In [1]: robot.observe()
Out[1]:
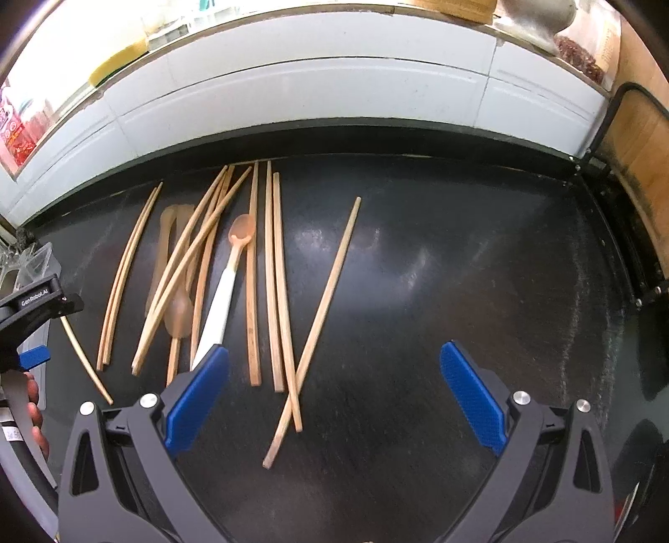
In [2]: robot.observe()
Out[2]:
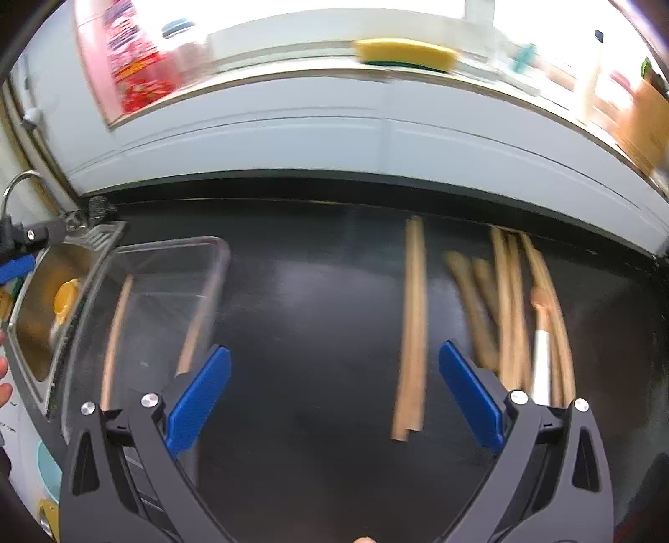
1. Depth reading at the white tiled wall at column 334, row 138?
27.0 cm
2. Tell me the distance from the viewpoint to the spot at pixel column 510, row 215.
27.5 cm
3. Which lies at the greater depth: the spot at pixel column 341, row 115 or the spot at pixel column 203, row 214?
the spot at pixel column 203, row 214
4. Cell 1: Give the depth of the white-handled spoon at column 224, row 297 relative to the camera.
19.1 cm
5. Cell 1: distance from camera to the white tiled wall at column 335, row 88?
21.4 cm
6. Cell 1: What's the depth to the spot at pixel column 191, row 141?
25.4 cm
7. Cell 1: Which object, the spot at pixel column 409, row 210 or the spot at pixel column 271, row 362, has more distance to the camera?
the spot at pixel column 409, row 210
